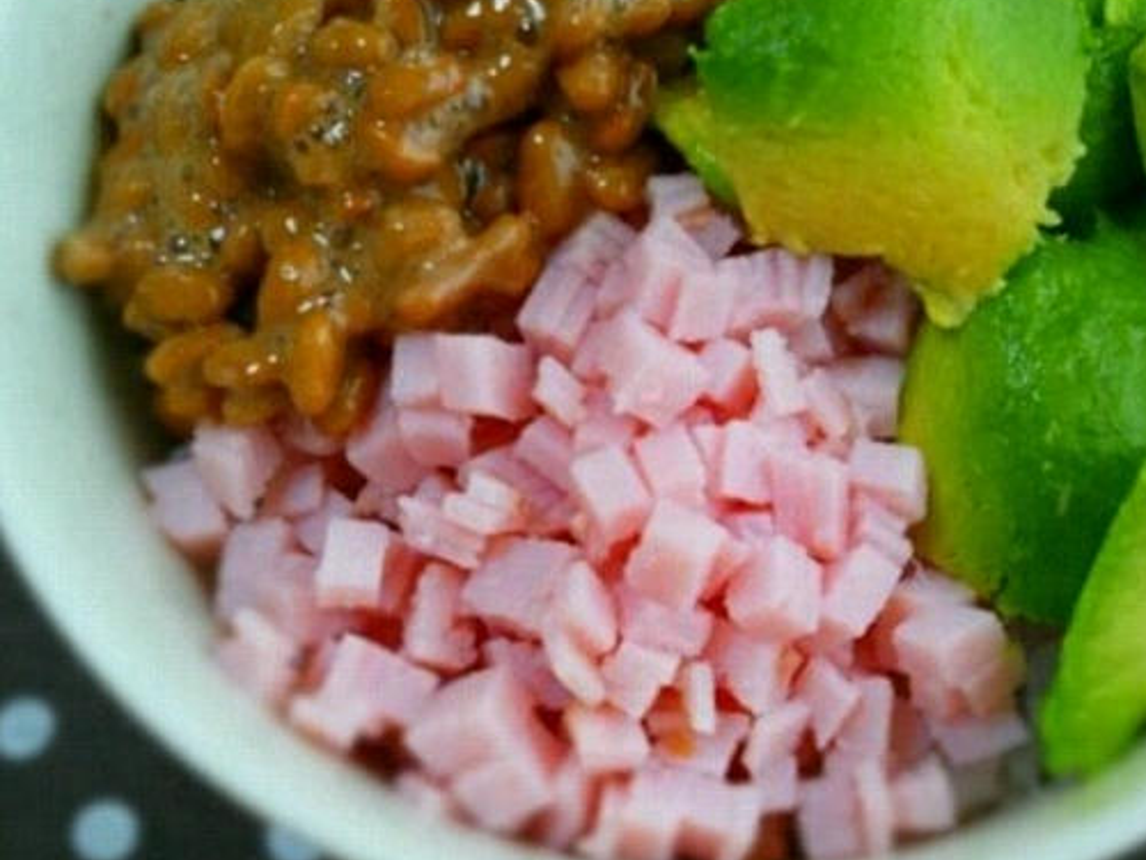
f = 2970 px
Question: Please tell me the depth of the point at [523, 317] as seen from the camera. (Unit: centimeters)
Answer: Roughly 25.5 cm.

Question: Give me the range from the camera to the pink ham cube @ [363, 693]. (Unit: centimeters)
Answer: Roughly 24.5 cm.

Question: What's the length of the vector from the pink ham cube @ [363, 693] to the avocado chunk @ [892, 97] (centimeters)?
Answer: Roughly 6.6 cm.

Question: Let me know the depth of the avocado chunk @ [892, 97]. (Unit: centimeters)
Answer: Roughly 24.6 cm.

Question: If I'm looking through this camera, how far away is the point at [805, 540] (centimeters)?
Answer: Roughly 24.9 cm.

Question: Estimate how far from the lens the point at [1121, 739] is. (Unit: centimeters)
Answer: Roughly 24.0 cm.

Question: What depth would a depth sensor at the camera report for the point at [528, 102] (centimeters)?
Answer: Roughly 25.8 cm.

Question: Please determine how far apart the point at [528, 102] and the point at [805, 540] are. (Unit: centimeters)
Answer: Roughly 4.6 cm.

